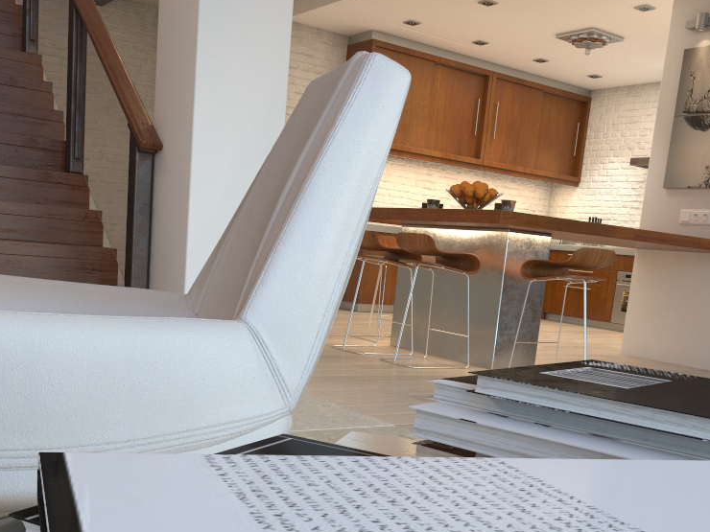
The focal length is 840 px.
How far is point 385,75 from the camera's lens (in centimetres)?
154

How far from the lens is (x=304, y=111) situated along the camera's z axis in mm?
1794

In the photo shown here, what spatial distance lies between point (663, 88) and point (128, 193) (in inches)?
176

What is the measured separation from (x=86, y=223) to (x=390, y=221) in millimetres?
2032

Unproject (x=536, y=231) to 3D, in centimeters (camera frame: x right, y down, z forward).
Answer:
(109, -20, 512)

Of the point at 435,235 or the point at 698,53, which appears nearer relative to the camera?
the point at 435,235

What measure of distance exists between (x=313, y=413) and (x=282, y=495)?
303 centimetres

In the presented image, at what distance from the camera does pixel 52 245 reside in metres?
4.21

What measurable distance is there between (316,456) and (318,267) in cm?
115

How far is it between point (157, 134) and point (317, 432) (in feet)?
5.93

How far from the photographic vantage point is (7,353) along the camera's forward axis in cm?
111

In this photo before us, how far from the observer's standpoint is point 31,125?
5.10 meters

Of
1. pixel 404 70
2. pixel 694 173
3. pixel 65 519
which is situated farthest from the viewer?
pixel 694 173

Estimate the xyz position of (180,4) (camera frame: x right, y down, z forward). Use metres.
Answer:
(-0.75, -1.11, 3.85)

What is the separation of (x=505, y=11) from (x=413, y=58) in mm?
1520

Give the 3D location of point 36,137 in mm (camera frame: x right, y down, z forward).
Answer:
(-1789, -709, 4880)

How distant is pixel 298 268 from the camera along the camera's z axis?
1419mm

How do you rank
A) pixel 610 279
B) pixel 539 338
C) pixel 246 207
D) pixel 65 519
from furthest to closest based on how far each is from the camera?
pixel 610 279, pixel 539 338, pixel 246 207, pixel 65 519

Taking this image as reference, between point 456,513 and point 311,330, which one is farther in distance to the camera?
point 311,330

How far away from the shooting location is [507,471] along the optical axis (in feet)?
0.98

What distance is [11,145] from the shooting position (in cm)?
480

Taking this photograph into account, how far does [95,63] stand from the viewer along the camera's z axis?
4592mm
